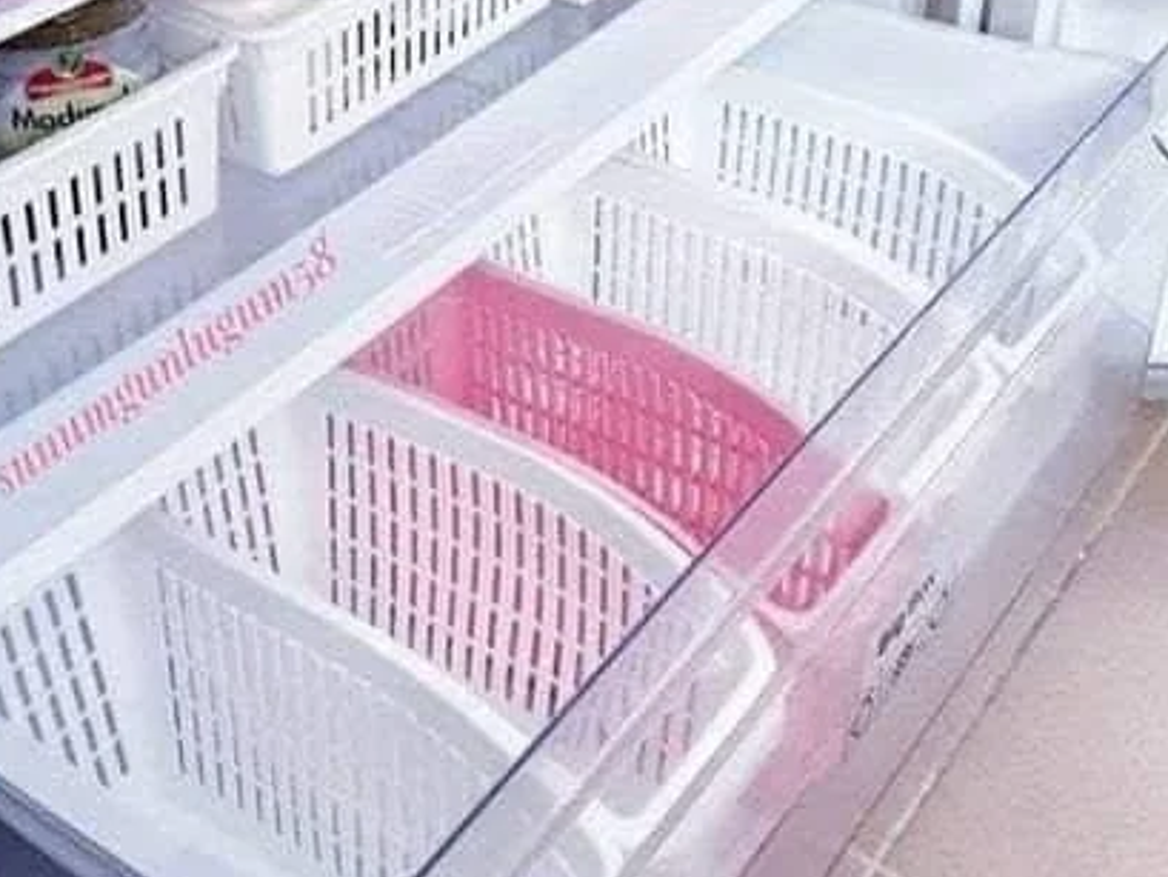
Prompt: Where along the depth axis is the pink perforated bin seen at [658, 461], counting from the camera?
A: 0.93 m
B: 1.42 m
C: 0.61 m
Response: B

